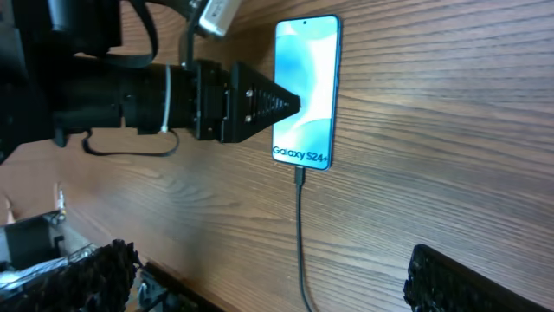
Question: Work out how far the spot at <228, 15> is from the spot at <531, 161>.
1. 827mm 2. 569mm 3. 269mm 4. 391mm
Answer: 3.

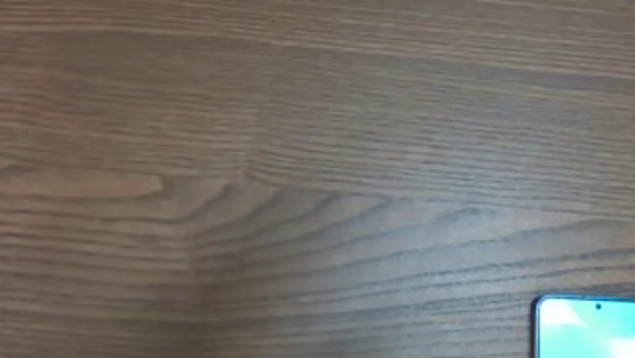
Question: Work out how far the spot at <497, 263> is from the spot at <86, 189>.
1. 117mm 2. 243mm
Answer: 2.

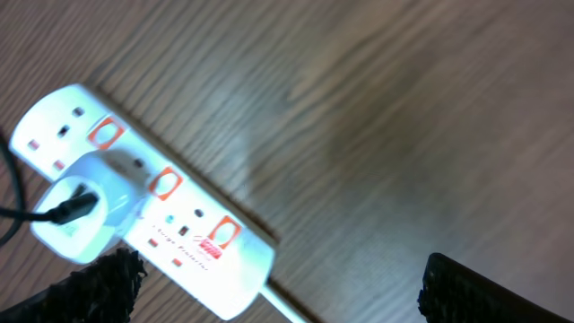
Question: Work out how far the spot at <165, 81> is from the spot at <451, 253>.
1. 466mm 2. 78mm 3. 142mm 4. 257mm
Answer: 4.

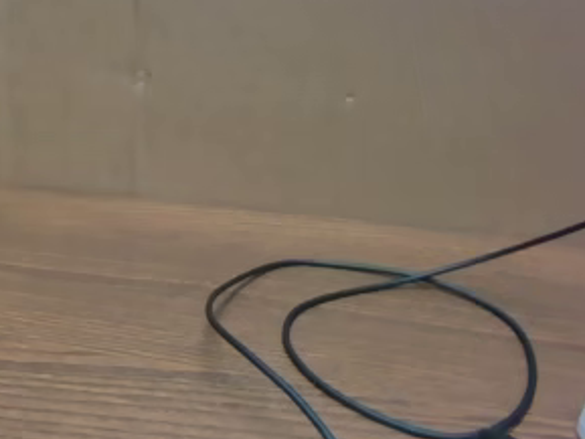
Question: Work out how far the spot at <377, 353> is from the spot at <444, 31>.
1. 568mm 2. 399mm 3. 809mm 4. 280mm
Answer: 4.

